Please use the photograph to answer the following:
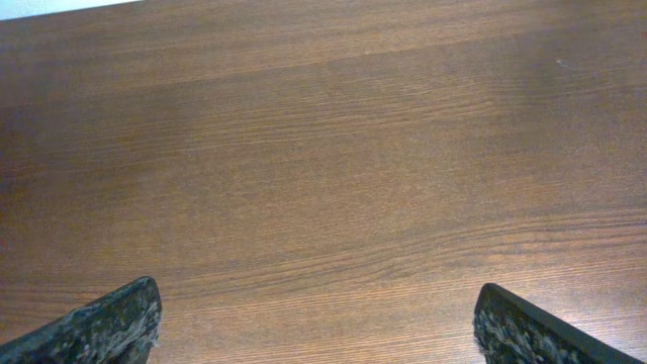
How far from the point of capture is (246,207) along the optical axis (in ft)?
1.231

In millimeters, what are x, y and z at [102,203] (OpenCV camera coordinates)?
(-263, 25, 387)

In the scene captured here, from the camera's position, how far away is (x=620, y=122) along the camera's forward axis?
377 millimetres

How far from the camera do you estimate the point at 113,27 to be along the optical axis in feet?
1.522

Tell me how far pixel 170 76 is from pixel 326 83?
20.8 cm

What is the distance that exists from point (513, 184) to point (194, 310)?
0.373 metres

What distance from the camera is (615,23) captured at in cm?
41.5

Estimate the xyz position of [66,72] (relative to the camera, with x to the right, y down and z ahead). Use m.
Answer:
(-0.355, -0.152, 0.447)

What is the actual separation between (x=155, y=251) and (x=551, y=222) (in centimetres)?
43.6

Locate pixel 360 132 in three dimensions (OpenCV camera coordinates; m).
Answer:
(0.043, -0.059, 0.393)

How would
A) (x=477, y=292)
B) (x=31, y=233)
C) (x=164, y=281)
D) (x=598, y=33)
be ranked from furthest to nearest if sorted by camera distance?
(x=598, y=33)
(x=31, y=233)
(x=164, y=281)
(x=477, y=292)

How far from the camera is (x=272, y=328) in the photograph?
33.7 cm

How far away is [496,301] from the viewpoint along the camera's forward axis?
0.087m

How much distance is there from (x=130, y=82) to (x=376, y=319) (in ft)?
1.399

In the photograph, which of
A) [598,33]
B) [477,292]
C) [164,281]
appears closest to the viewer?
[477,292]

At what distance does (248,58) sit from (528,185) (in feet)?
1.232

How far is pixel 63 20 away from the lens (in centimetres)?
47.4

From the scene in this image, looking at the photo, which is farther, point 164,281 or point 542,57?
point 542,57

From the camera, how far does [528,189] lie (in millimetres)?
362

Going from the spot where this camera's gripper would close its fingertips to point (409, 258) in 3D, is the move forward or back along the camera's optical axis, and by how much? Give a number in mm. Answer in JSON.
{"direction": "forward", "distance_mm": 253}

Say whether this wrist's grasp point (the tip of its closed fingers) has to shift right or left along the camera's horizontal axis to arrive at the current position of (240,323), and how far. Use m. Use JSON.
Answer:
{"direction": "left", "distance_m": 0.086}

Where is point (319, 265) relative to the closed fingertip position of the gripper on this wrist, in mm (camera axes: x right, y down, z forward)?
(-4, 55, 257)

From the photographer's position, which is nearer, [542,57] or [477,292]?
[477,292]

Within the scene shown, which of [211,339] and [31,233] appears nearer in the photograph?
[211,339]

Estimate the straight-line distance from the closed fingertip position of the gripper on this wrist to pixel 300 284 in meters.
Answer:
0.264

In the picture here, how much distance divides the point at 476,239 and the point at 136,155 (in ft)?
1.341

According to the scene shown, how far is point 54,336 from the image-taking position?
60 mm
